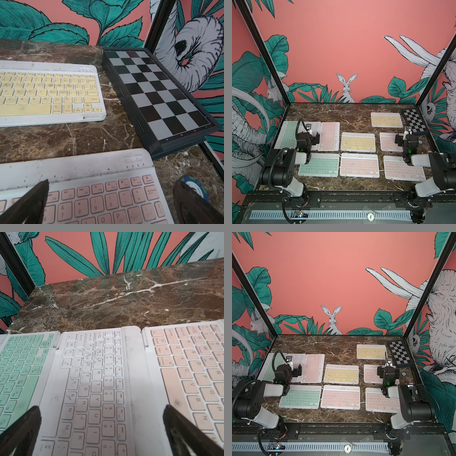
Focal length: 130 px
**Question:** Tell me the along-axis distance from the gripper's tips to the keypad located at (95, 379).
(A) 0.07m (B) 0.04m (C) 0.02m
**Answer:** (A) 0.07m

